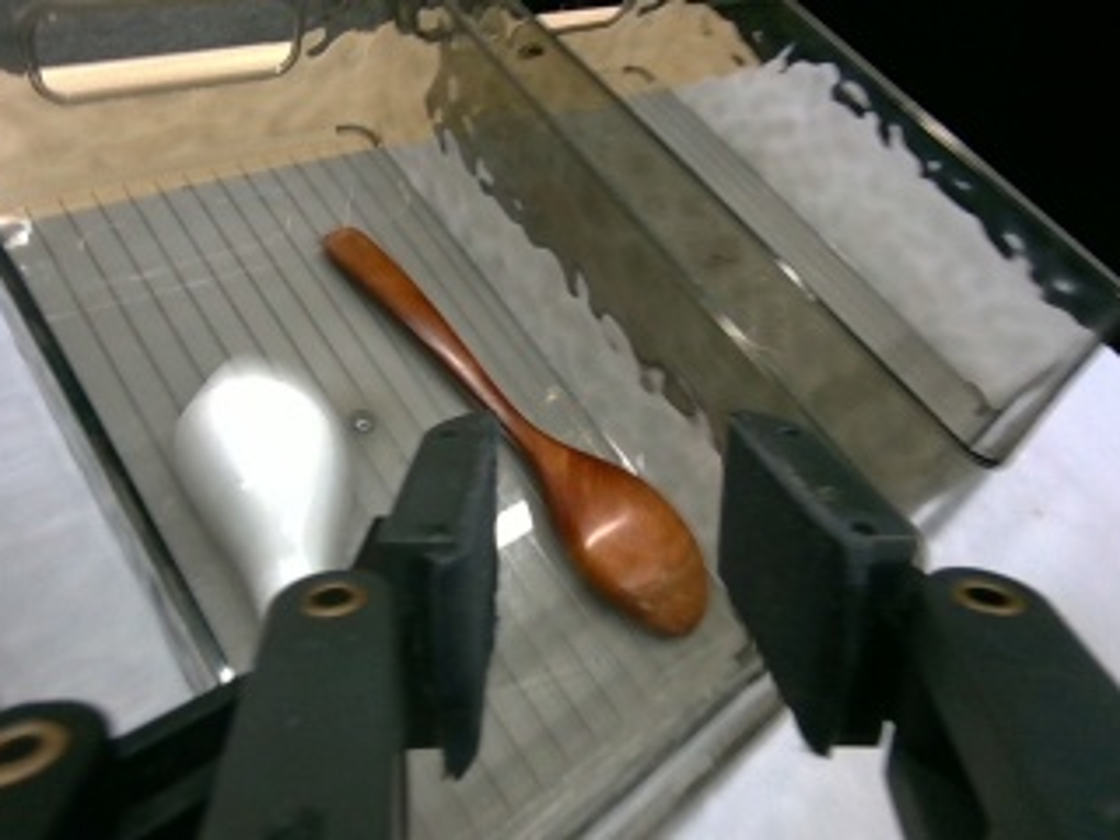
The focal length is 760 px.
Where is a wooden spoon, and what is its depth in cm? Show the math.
Location: (544, 460)
Edge pixels: (323, 239), (702, 618)
Size in pixels = √((702 − 323)² + (618 − 239)²) = 536 px
Real size ≈ 18.2 cm
Distance from the camera = focal length × real size / size in pixels = 760 × 18.2 / 536 = 25.8 cm
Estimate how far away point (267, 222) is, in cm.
27.3
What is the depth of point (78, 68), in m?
0.229
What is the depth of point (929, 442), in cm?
22.5
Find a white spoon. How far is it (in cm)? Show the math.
Location: (264, 474)
Edge pixels: (201, 514), (344, 432)
Size in pixels = √((344 − 201)² + (514 − 432)²) = 165 px
Real size ≈ 4.5 cm
Distance from the camera = focal length × real size / size in pixels = 760 × 4.5 / 165 = 20.7 cm
